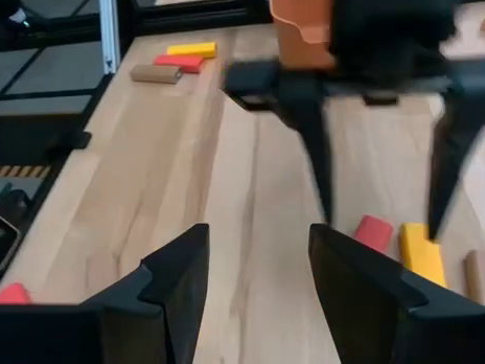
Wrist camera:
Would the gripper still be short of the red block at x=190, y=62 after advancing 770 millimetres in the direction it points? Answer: No
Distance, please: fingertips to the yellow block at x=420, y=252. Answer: 7.8 inches
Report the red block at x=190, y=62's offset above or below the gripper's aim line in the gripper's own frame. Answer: 1.6 inches up
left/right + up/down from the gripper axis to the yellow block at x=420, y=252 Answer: 5.2 inches to the right / 3.3 inches down
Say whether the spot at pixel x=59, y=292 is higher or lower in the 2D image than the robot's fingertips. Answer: Lower
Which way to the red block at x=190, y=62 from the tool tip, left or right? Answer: Left
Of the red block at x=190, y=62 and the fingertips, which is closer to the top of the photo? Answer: The red block at x=190, y=62
